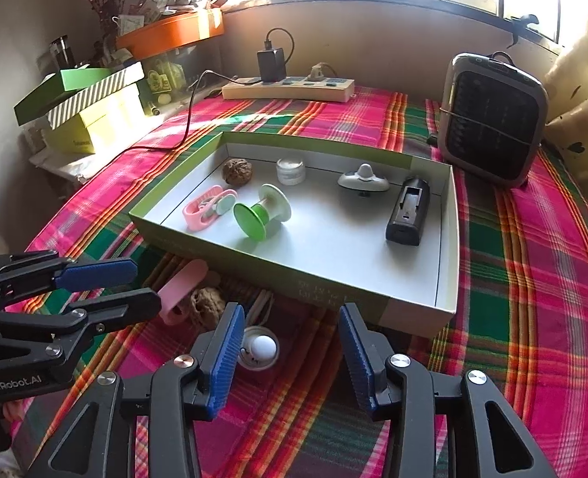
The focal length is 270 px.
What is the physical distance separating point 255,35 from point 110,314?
2.216 feet

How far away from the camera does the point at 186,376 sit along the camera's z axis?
0.070 m

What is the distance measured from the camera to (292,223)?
8.48 inches

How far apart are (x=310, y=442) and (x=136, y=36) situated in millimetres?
755

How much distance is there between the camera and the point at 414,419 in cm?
5.2

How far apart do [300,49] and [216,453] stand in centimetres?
68.4

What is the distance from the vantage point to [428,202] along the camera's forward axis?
198mm

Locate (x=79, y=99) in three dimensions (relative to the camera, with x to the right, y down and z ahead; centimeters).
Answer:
(-38.6, -25.5, 32.0)

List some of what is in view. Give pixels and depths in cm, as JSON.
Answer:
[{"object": "pink clip", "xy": [182, 285], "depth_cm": 15.8}, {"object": "walnut", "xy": [206, 303], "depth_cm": 14.3}, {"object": "orange tray", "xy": [169, 33], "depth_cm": 39.6}, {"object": "open green-and-white box", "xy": [447, 255], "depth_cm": 16.2}, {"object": "small grey heater", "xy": [493, 118], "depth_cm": 19.0}]

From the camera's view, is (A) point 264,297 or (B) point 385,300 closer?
(B) point 385,300

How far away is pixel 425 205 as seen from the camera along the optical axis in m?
0.192

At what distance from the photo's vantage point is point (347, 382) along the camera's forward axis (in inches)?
5.20

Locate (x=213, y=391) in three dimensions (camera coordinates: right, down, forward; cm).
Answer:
(-2.4, 4.6, 6.8)

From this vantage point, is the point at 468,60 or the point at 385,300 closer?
the point at 385,300

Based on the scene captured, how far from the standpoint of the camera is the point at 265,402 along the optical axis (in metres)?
0.127

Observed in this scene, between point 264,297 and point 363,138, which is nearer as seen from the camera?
point 264,297

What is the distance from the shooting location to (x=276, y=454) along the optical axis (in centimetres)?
10.7

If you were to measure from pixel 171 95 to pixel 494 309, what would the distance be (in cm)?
70.3
